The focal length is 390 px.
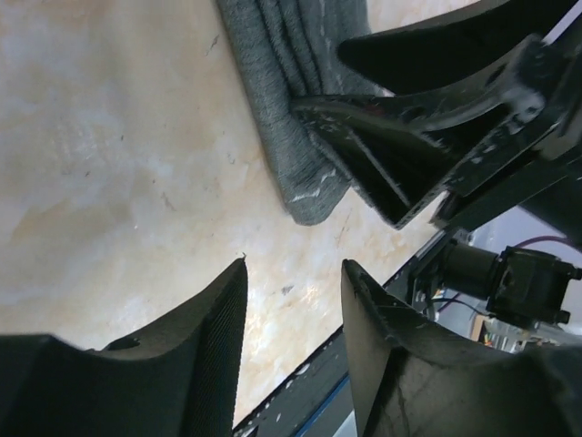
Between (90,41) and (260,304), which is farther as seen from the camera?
(260,304)

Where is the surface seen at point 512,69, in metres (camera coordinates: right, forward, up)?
(0.057, 0.100, 0.039)

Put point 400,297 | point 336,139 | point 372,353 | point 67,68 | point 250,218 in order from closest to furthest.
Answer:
1. point 372,353
2. point 67,68
3. point 336,139
4. point 250,218
5. point 400,297

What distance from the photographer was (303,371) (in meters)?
0.309

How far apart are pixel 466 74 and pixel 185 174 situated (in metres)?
0.135

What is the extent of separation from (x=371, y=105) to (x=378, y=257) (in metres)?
0.229

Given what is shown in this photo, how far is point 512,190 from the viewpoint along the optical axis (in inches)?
5.25

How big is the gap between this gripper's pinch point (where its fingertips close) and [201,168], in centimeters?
6.7

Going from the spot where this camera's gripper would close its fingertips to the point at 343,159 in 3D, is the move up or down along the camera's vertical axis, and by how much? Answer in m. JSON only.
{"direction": "up", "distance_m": 0.048}

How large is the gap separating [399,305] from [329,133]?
11.1 cm

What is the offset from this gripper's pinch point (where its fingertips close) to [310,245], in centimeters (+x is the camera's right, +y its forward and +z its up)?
(1.2, 12.1, 0.1)

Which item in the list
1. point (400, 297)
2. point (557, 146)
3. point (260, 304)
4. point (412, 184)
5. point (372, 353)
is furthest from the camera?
point (400, 297)

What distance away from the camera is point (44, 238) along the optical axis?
0.135 meters

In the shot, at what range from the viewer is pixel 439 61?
18.0cm

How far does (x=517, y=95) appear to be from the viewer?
3.89 inches

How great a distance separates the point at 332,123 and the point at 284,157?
36mm

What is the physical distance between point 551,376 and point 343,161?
16.9 centimetres

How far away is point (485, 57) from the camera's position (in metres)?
0.167

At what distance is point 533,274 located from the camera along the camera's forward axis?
423mm

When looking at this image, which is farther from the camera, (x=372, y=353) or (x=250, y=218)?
(x=250, y=218)

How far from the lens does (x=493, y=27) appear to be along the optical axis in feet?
0.510

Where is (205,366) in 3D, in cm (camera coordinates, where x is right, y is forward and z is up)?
(-1.6, 7.6, -2.9)

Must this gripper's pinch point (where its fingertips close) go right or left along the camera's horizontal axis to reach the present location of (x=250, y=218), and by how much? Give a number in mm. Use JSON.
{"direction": "left", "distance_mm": 23}

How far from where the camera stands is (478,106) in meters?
0.108

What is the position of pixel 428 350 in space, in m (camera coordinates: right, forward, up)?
(0.024, 0.067, -0.023)

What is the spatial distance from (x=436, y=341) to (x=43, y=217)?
0.129 metres

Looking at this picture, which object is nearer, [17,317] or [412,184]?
[17,317]
